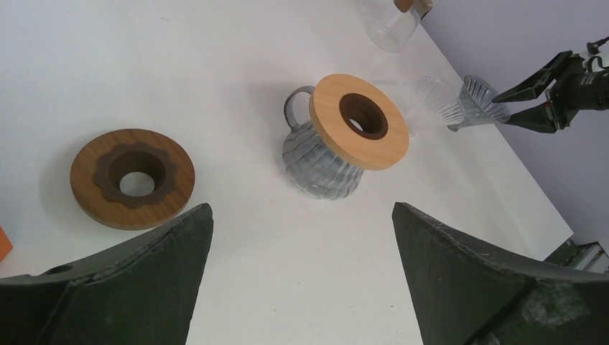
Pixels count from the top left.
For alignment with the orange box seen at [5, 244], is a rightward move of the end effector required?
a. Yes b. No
b
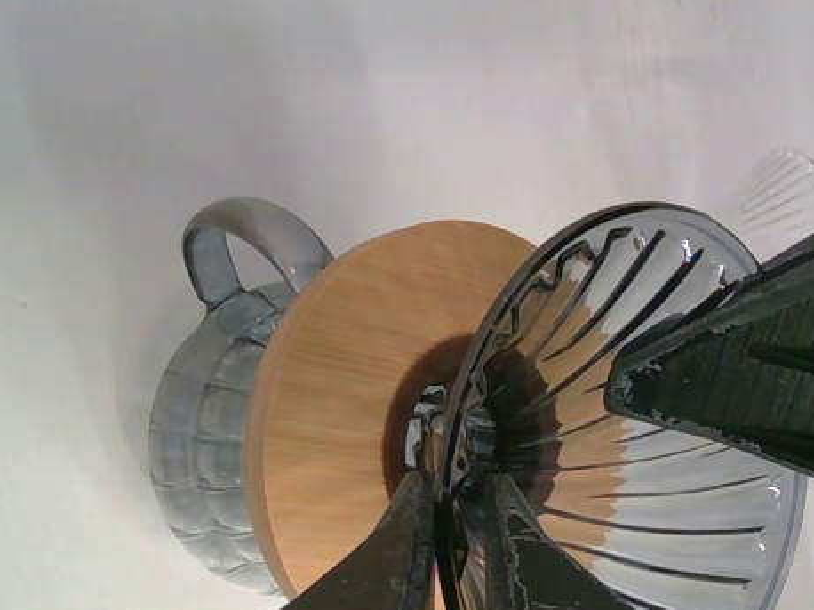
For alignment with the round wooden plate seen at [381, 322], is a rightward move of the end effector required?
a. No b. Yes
a
